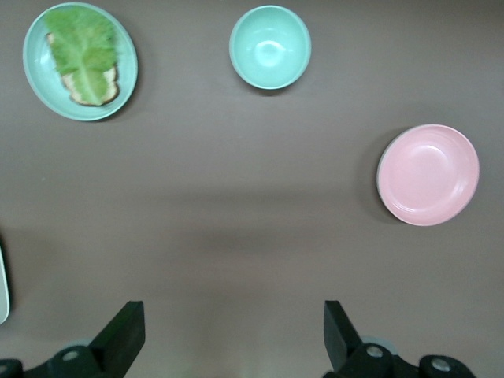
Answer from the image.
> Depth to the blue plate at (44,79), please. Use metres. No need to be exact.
0.56 metres
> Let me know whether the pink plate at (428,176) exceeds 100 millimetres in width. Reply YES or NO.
YES
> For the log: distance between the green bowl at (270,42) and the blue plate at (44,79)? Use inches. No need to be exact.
17 inches
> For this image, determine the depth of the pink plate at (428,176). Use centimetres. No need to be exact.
61 centimetres
